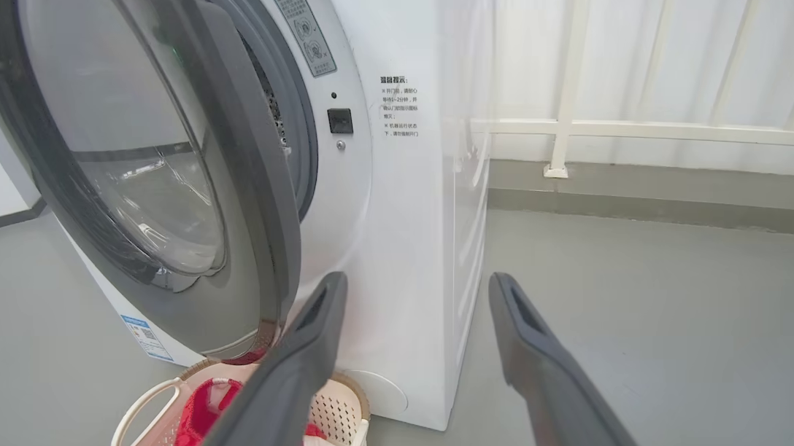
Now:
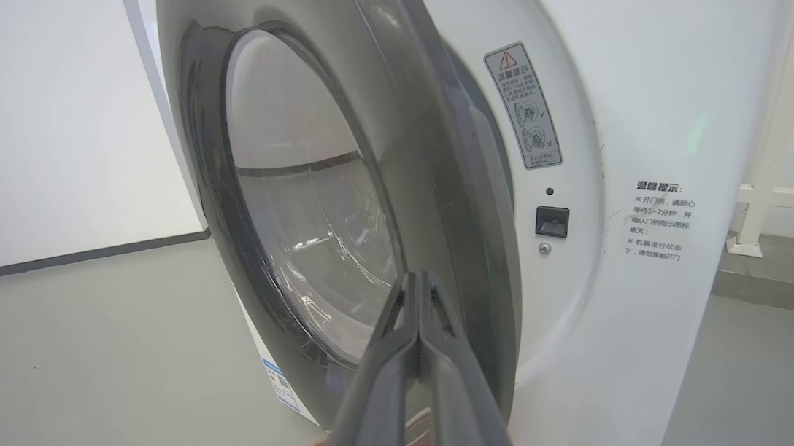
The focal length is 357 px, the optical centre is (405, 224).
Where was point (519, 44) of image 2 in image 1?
out of view
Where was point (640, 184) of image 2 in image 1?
[382, 79]
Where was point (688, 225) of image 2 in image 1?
[416, 107]
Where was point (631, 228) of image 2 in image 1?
[384, 115]
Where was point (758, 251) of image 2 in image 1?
[565, 173]
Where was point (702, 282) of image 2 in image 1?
[432, 149]
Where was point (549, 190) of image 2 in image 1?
[333, 94]
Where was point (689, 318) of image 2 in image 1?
[431, 179]
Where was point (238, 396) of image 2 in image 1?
[102, 362]
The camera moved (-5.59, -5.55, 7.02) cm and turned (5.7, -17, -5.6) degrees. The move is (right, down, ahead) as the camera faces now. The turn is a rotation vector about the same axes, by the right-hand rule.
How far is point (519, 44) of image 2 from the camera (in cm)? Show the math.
Same point in image 1: out of view, so can't triangulate
Estimated depth ≈ 20.9 cm
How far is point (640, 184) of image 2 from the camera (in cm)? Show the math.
Same point in image 1: (382, 79)
Lens distortion: small
Without the rotation = (382, 79) rotated by (-5.7, 17, 5.6) degrees = (501, 119)
Shift in x = 501 − 640 = -139 px
Pixels from centre = 501 − 405 = 96 px
Depth = (focal length × move right − pixels from centre × move ahead) ÷ shift = (357 × (-5.59) − 96 × 7.02) ÷ (-139) = (-1995.63 − 673.92) ÷ (-139) = -2669.55 ÷ (-139) = 19.2 cm
